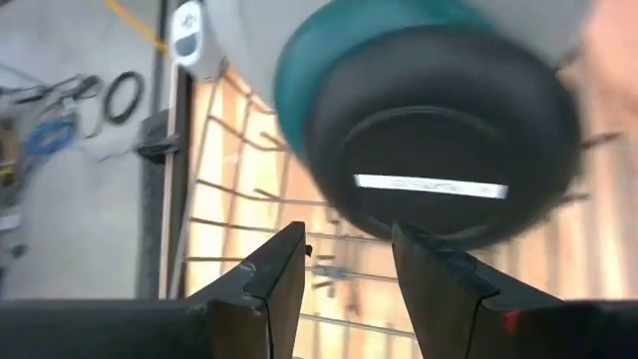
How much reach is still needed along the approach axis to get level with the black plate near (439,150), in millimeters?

The black plate near (439,150): 104 millimeters.

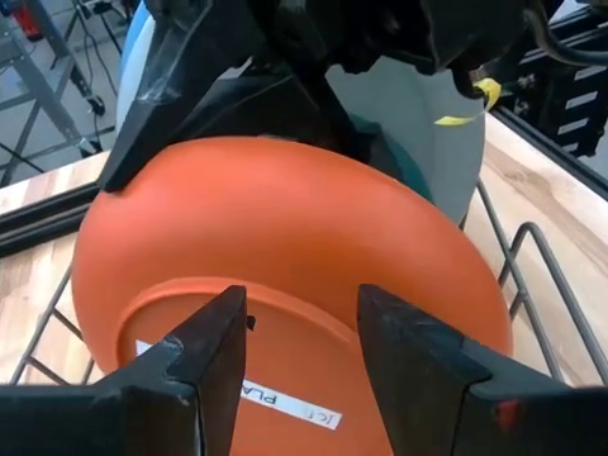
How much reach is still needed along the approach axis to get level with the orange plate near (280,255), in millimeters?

The orange plate near (280,255): 20 millimeters.

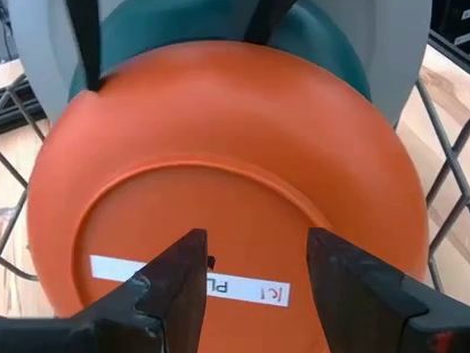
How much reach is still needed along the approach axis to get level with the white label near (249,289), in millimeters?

The white label near (249,289): 34 millimeters.

